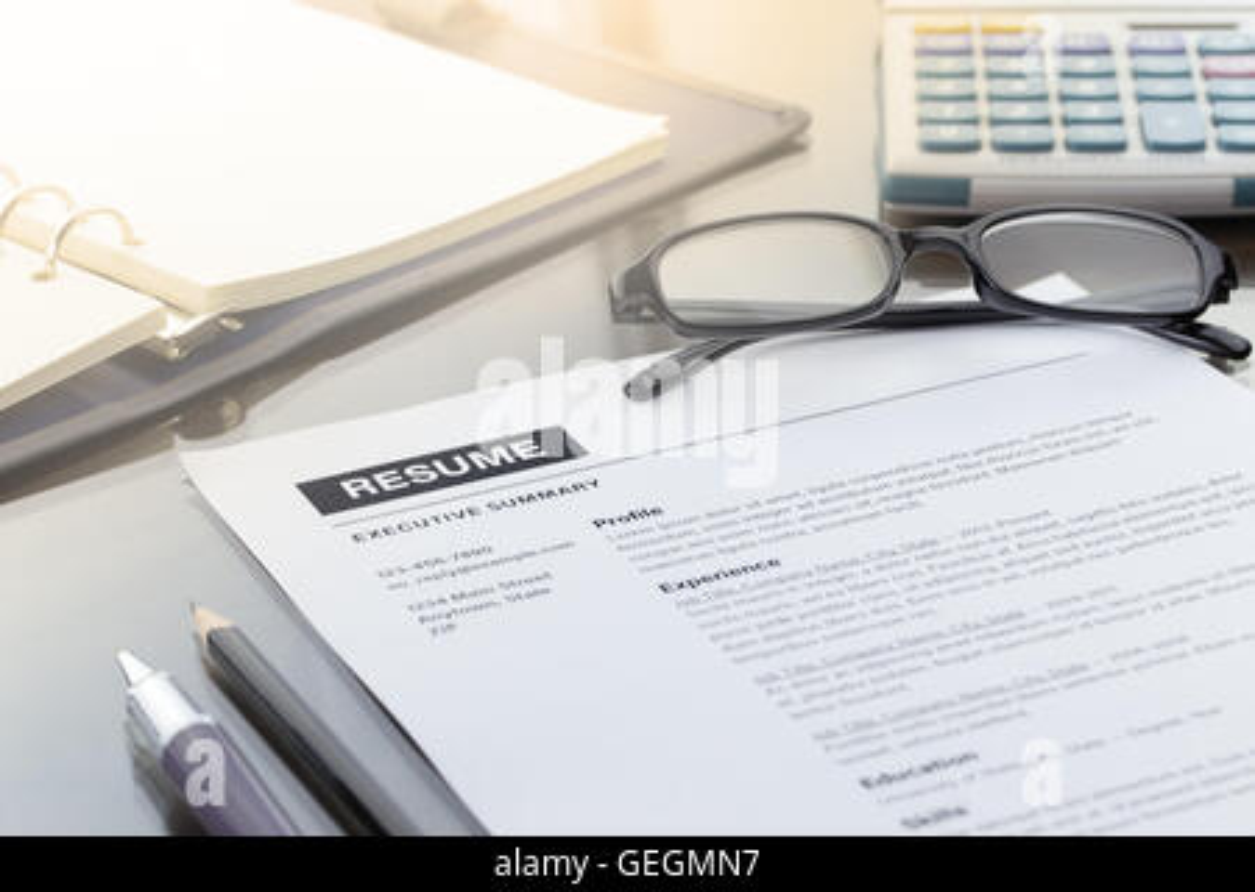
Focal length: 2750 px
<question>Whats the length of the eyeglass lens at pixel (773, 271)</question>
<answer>approximately 5.2 cm</answer>
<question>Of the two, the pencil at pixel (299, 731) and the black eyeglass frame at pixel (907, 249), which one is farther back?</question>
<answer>the black eyeglass frame</answer>
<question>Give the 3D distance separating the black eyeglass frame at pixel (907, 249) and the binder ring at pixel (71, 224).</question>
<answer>approximately 18.2 cm</answer>
